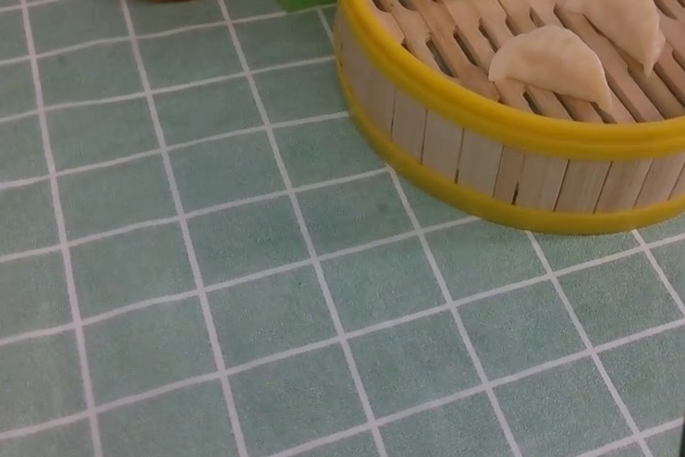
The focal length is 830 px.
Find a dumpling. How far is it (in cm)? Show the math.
Location: (545, 58)
Endpoints: (500, 48), (603, 72)
Size in pixels = sqrt((603 - 500)^2 + (72 - 48)^2) = 106 px
True size ≈ 4.8 cm
Depth = focal length * true size / size in pixels = 830 * 4.8 / 106 = 37.6 cm
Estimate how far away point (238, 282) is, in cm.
34.9
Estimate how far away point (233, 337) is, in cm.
33.4
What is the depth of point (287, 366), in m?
0.329
